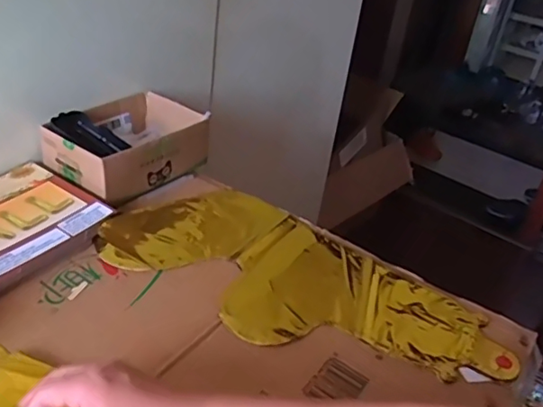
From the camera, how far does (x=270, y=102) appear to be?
5.451ft

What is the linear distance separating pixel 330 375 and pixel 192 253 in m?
0.21

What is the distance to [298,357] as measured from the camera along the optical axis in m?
0.53

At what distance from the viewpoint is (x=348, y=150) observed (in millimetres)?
1821

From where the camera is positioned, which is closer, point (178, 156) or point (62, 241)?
point (62, 241)

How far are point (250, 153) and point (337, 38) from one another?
42.6cm

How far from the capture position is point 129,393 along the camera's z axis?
1.223 feet

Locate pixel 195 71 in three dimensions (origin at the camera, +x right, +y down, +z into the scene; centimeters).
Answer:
(-12.3, -21.5, 92.5)

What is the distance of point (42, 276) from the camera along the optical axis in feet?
1.89

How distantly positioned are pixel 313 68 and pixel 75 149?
1.03 metres

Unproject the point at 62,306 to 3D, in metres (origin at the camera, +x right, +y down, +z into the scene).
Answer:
(-0.205, 0.101, 0.550)

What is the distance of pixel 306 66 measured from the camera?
1.59 m

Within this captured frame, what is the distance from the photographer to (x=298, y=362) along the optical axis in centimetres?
52.4

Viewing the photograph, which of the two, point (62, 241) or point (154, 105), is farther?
point (154, 105)

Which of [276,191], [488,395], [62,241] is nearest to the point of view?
[488,395]

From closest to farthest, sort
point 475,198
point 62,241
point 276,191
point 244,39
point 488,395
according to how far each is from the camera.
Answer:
point 488,395, point 62,241, point 244,39, point 276,191, point 475,198

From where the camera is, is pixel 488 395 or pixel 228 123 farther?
pixel 228 123

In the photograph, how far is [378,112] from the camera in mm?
2049

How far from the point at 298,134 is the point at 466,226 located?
101.3 centimetres

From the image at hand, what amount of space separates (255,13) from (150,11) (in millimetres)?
729

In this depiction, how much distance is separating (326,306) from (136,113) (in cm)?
42.4

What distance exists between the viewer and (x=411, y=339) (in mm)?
566

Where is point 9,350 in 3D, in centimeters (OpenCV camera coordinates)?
(-23.3, 13.1, 49.7)
